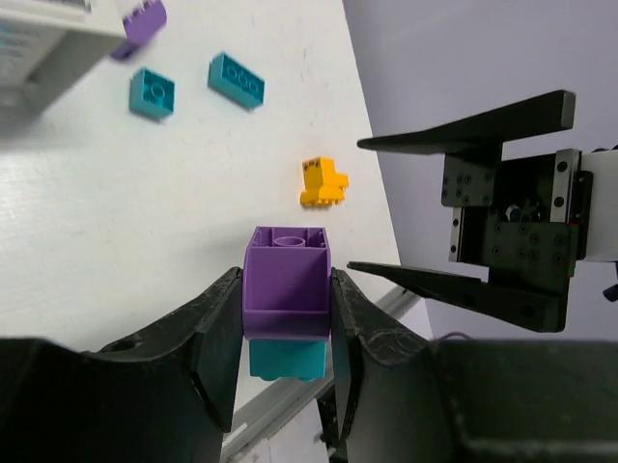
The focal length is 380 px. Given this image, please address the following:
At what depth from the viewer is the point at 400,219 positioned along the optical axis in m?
0.768

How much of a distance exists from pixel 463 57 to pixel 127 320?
2.159 ft

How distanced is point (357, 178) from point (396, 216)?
17.2 cm

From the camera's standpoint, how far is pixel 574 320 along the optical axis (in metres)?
0.635

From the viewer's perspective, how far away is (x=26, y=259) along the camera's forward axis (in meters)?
0.262

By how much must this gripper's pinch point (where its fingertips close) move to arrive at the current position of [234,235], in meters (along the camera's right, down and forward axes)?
(-0.068, -0.016, 0.263)

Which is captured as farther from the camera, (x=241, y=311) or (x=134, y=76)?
(x=134, y=76)

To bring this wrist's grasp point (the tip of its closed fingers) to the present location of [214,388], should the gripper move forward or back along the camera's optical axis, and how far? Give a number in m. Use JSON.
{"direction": "back", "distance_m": 0.055}

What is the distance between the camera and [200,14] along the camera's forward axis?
41.4 centimetres

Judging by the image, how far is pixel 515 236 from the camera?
23.0cm

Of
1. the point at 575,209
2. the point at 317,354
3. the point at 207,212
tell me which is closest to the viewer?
the point at 317,354

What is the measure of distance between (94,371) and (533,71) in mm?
731

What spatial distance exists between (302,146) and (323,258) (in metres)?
0.408

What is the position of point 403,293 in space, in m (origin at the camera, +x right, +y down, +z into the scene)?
(0.195, 0.113, 0.729)

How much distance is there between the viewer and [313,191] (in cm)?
50.3

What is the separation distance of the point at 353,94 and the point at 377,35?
0.153 metres

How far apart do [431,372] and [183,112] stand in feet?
1.285

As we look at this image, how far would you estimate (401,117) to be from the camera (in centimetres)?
72.9

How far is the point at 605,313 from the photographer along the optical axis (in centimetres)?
60.7

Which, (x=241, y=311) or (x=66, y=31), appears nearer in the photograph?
(x=241, y=311)

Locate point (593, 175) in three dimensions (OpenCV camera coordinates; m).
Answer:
(0.163, -0.034, 0.209)

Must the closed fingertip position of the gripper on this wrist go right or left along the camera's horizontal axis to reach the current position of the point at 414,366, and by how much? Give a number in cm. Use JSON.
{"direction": "right", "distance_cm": 1.8}

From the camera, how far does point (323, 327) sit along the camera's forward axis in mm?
140

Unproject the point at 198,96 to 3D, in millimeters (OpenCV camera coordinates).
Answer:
(-109, -146, 399)

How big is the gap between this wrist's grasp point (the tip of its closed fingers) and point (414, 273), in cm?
12.5

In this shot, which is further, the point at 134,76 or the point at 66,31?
the point at 134,76

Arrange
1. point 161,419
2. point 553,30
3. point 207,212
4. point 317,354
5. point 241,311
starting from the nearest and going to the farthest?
point 161,419 < point 241,311 < point 317,354 < point 207,212 < point 553,30
